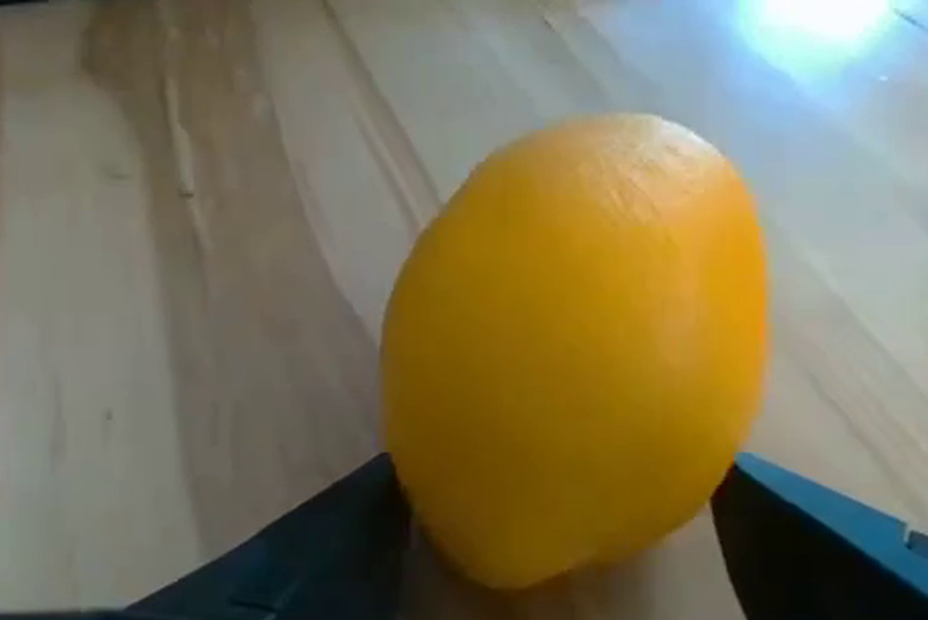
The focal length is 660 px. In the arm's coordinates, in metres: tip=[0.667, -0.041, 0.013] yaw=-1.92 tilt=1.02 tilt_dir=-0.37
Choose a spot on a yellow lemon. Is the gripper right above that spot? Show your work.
Yellow lemon: at (573, 356)
Going straight down, the gripper lands at: (578, 478)
Offset right in the image ≈ -0.006 m
Offset up in the image ≈ -0.007 m (as if seen from straight overhead; perspective puts the point's pixel above the landing spot)
Image right, in the arm's axes = (cos(yaw), sin(yaw)) = (cos(-1.92), sin(-1.92)) = (-0.342, -0.940)
Image up, in the arm's axes = (-sin(yaw), cos(yaw)) = (0.940, -0.342)
Move = offset right * image right + offset up * image up = -0.006 * (-0.342, -0.940) + (-0.007) * (0.940, -0.342) = (-0.005, 0.008) m
Target = tip + move = (0.667, -0.041) + (-0.005, 0.008) = (0.662, -0.033) m
Distance to move = sqrt((-0.005)^2 + 0.008^2) = 0.009 m
Lined up (within 0.02 m)? 0.009 < 0.02, so yes
